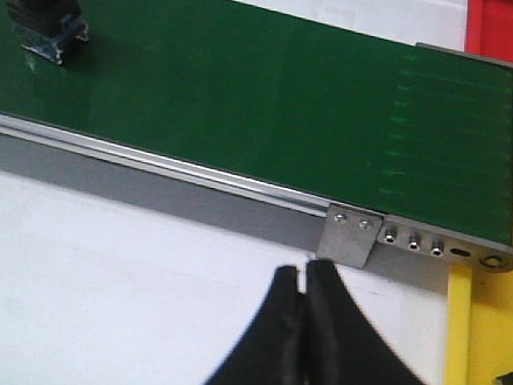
Find the left/right offset of the long green conveyor belt at column 296, row 112 relative to the tips of the gripper. Answer in cm. 0.4 centimetres left
What is the full left/right, up/down, forward/back move of the jaws toward the yellow tray at column 496, row 336 (cm)? 12.6 centimetres right, 17.3 centimetres down and 20.8 centimetres forward
How far should the end effector advance along its axis to be level with the long green conveyor belt at column 296, row 112 (cm)? 26.6 centimetres
